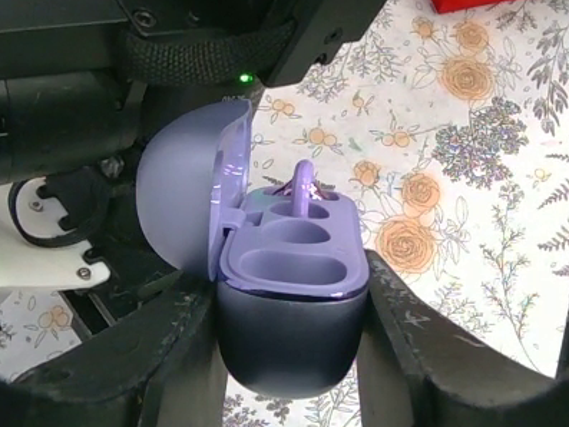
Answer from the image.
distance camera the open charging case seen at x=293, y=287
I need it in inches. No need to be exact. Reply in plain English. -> 4 inches or so.
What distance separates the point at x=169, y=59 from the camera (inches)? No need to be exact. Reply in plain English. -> Close to 7 inches.
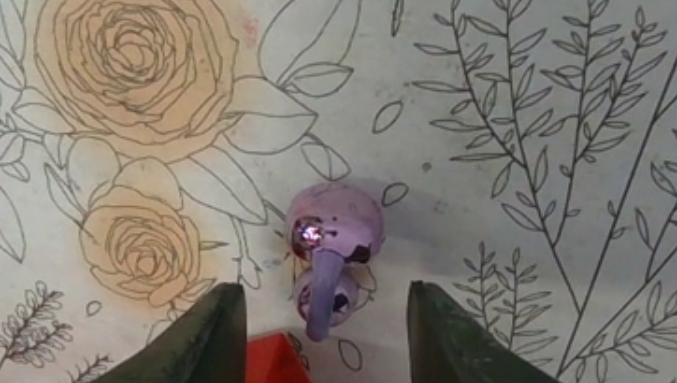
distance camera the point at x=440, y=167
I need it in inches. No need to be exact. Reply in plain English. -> 6 inches or so.
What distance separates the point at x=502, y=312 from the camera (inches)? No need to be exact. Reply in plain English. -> Close to 6 inches.
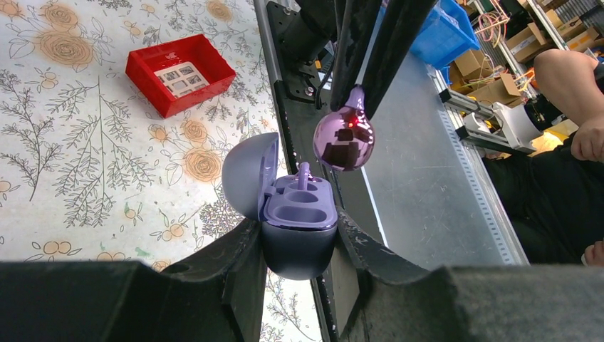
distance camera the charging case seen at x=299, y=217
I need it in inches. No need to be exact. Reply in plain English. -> 4 inches or so.
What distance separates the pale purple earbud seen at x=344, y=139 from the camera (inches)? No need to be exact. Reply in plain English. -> Close to 3 inches.
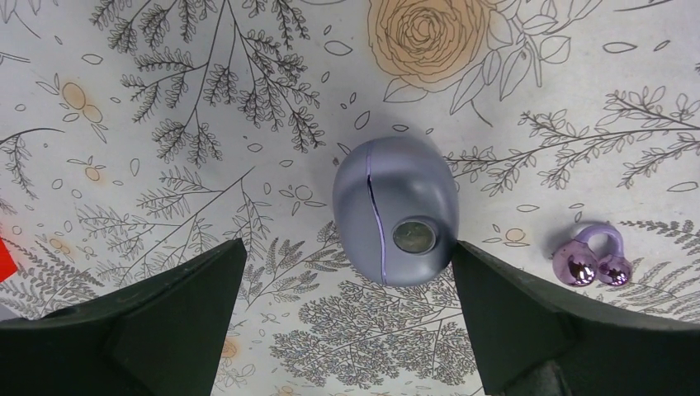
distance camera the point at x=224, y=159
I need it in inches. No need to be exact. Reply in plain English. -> 6 inches or so.
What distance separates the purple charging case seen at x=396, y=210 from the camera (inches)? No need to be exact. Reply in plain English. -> Close to 5 inches.
